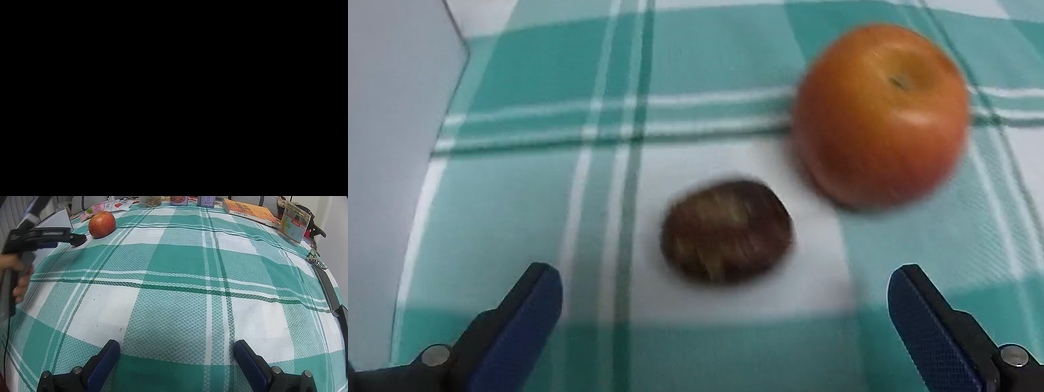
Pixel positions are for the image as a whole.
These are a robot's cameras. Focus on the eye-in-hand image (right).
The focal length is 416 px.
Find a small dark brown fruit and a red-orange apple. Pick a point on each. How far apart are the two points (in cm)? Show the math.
Small dark brown fruit: at (727, 231), depth ~ 12.5 cm
Red-orange apple: at (881, 116), depth ~ 12.1 cm
Gap across the image ~ 5.9 cm
Depth gap = 12.5 - 12.1 = 0.4 cm
Straight-line distance = sqrt(gap across the image**2 + depth gap**2) = sqrt(5.9**2 + 0.4**2) = 5.9 cm
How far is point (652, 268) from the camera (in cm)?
14.2
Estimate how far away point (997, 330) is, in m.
0.119
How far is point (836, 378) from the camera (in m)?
0.116
